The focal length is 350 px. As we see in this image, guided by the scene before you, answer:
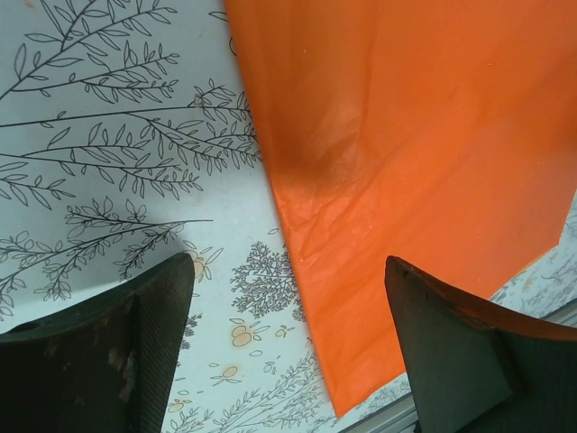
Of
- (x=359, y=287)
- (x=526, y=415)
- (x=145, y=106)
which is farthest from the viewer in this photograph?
(x=359, y=287)

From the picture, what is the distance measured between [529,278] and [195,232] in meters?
0.370

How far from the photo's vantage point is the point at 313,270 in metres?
0.193

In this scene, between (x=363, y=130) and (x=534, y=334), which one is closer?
(x=534, y=334)

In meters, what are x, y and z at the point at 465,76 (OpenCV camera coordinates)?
(0.094, -0.073, 0.182)

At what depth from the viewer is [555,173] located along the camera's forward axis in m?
0.284

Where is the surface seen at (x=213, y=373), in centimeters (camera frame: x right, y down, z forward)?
(-4.0, 8.6, 19.5)

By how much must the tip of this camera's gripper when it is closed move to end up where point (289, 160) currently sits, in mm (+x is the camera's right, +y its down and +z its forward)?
(1, -43, 4)

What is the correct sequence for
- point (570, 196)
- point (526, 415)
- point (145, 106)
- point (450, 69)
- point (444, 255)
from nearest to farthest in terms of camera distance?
1. point (526, 415)
2. point (145, 106)
3. point (450, 69)
4. point (444, 255)
5. point (570, 196)

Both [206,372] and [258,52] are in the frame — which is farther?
[206,372]

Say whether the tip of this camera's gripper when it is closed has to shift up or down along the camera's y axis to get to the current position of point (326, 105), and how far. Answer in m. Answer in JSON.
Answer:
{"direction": "up", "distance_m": 0.066}

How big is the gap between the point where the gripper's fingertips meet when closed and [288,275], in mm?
40

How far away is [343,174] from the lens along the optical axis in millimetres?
172

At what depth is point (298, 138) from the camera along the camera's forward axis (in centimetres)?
15.0

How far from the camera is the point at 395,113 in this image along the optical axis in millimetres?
170

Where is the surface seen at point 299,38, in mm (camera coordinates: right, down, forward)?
(5, -66, 129)

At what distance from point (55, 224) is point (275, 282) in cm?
10.3

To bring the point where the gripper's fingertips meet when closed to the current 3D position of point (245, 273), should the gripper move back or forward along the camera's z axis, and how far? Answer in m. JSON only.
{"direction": "forward", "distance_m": 0.023}

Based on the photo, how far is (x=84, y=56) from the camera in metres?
0.103

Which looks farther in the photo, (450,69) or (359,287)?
(359,287)

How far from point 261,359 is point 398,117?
0.508 feet

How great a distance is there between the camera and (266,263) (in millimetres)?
176

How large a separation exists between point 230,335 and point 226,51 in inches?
5.39

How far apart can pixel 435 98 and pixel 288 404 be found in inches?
8.59

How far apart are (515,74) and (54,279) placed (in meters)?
0.252

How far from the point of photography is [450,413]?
0.289 ft

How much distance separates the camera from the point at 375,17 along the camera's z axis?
0.462ft
